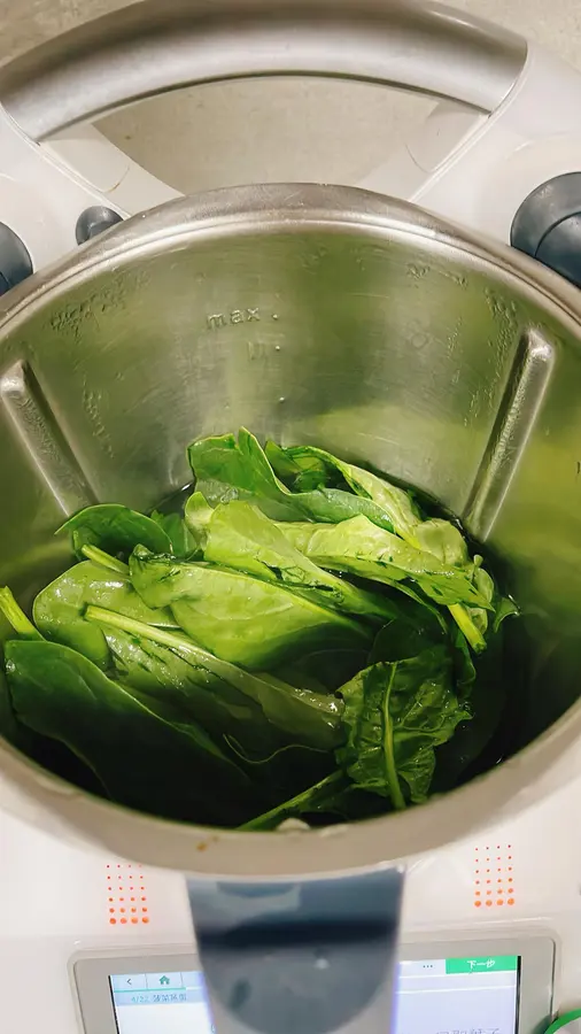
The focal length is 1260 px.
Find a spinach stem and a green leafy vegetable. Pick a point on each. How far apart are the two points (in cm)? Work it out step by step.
Spinach stem: pixel (390, 748), depth ≈ 45.3 cm
Green leafy vegetable: pixel (217, 685), depth ≈ 48.9 cm
Gap across the image ≈ 6.7 cm
Depth gap = 48.9 − 45.3 = 3.6 cm
Distance = √(gap across the image² + depth gap²) = √(6.7² + 3.6²) = 7.6 cm
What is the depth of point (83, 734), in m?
0.469
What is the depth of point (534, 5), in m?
0.591
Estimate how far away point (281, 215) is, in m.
0.487
